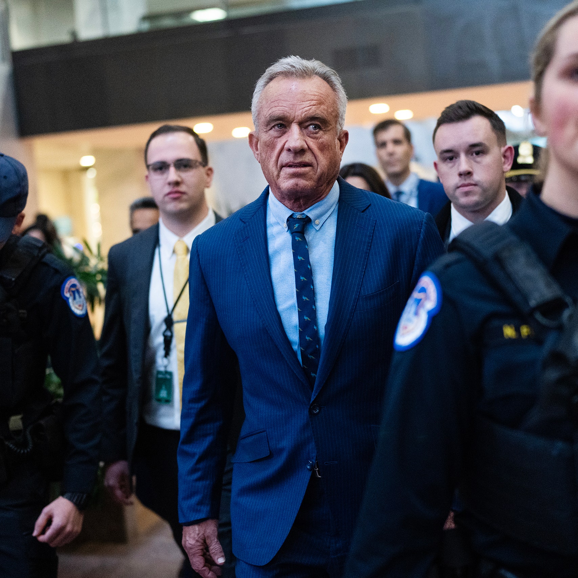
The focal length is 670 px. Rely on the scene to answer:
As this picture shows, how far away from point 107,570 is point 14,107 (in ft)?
21.8

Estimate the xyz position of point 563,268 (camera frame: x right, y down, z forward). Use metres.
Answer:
(0.39, -0.03, 0.96)

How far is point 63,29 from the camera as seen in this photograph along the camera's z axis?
801 cm

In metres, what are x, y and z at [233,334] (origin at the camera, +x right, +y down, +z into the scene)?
(-0.13, 0.11, 1.61)

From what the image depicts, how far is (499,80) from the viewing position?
6500 millimetres

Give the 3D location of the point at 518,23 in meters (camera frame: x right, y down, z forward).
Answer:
(2.16, -2.50, 6.31)

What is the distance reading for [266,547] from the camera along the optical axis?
148 centimetres

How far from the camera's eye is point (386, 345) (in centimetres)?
151

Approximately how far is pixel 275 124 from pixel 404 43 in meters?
5.59

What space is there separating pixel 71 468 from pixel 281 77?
1.32 metres

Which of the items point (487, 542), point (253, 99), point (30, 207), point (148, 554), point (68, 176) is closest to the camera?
point (487, 542)

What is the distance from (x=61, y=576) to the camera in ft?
11.3

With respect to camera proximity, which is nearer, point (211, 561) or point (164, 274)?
point (211, 561)

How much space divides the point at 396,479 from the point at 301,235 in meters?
0.75

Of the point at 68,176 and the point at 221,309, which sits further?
the point at 68,176

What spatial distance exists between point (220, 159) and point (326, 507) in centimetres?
517

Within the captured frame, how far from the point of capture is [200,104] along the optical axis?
297 inches

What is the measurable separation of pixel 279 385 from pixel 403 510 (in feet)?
1.91

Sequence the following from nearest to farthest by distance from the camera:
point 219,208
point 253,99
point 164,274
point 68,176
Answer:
1. point 253,99
2. point 164,274
3. point 219,208
4. point 68,176

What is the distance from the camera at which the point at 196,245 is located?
1767 mm

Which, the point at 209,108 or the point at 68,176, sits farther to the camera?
the point at 68,176

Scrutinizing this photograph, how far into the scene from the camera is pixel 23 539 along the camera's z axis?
1.90m

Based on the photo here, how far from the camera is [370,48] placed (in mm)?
6840
